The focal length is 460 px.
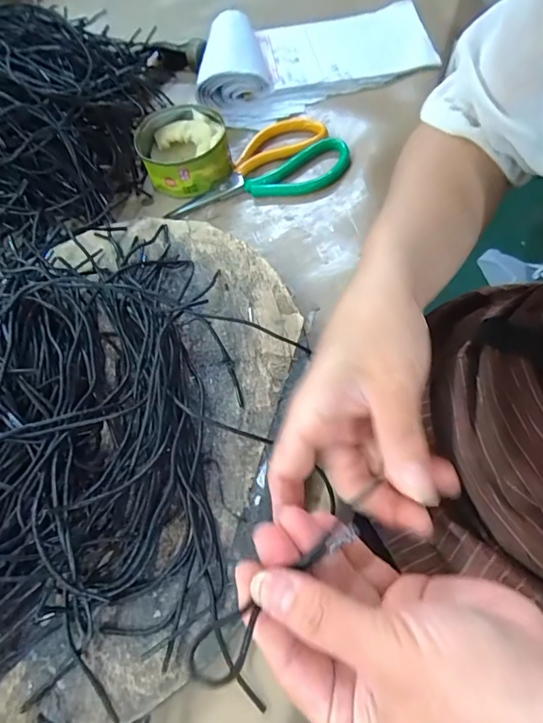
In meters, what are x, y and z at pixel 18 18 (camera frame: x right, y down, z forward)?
(-0.205, -0.280, 0.381)

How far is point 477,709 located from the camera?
14.8 cm

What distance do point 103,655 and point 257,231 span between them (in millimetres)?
315

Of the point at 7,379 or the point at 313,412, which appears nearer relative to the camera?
the point at 313,412

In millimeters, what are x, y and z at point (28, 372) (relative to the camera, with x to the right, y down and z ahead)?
(-149, 7, 294)

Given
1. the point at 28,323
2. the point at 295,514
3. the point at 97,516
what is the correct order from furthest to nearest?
the point at 28,323, the point at 97,516, the point at 295,514

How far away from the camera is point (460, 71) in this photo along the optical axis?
31.6cm

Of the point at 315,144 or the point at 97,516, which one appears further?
the point at 315,144

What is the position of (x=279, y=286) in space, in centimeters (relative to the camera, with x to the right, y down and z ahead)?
(0.7, -5.8, 35.3)

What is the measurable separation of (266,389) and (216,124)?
26.4 centimetres

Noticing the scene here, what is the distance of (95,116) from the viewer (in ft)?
1.315

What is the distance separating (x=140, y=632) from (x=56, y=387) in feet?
0.497

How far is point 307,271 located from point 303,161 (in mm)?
128

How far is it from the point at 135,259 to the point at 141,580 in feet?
0.763

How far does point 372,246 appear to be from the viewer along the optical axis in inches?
10.25

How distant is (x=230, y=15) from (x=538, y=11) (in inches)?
14.21

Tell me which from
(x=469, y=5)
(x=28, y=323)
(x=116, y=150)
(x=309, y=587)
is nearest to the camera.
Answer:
(x=309, y=587)

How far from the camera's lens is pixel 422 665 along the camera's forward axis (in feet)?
0.510

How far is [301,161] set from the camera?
433mm

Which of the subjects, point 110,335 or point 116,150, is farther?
point 116,150

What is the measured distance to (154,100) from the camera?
0.483 metres

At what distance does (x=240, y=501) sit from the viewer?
280 millimetres

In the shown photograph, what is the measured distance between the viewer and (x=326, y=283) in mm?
364
